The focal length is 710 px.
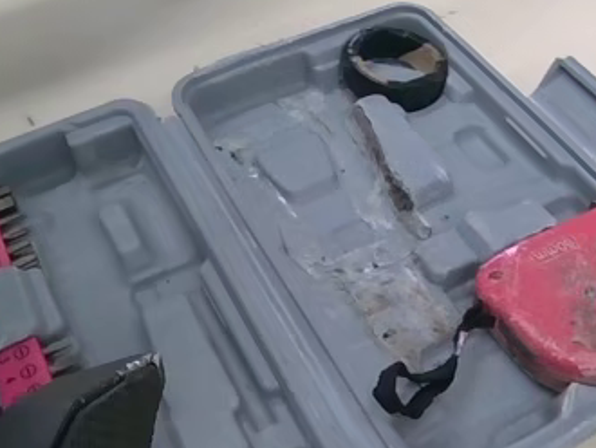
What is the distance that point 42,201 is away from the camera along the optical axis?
0.919ft

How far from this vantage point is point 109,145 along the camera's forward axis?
11.27 inches

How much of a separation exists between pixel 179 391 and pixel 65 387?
5.23 inches

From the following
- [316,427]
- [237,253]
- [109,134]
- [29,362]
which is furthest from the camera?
[109,134]

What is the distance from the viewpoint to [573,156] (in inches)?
10.25

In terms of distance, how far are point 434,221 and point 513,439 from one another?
8.6cm

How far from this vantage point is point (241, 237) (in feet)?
0.821

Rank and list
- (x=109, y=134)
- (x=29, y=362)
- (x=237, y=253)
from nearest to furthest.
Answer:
(x=29, y=362) → (x=237, y=253) → (x=109, y=134)

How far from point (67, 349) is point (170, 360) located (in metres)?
0.037

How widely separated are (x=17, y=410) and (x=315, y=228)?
189mm

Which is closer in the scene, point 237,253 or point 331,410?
point 331,410

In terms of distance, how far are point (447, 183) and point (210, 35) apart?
0.153 meters

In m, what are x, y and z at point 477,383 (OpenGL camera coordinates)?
(0.055, -0.049, -0.214)

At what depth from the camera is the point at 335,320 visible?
0.742ft

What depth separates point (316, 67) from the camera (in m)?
0.313

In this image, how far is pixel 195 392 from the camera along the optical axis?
210mm

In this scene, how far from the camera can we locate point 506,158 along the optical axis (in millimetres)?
272

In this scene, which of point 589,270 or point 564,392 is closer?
point 564,392

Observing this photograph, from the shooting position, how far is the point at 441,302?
0.772 feet

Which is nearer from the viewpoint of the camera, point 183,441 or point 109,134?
point 183,441

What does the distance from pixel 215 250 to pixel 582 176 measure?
0.134 meters

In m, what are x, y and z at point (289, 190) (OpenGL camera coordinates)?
(-0.003, 0.012, -0.273)

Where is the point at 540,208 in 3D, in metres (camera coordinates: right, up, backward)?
(0.085, 0.005, -0.247)
